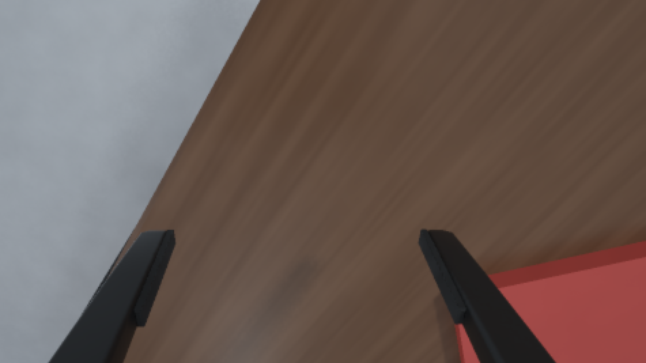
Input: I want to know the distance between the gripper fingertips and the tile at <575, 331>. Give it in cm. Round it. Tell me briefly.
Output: Estimated at 14 centimeters.
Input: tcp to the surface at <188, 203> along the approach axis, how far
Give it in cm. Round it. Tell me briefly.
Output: 5 centimeters forward.
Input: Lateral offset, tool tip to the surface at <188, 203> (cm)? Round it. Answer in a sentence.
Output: My estimate is 4 centimeters left.
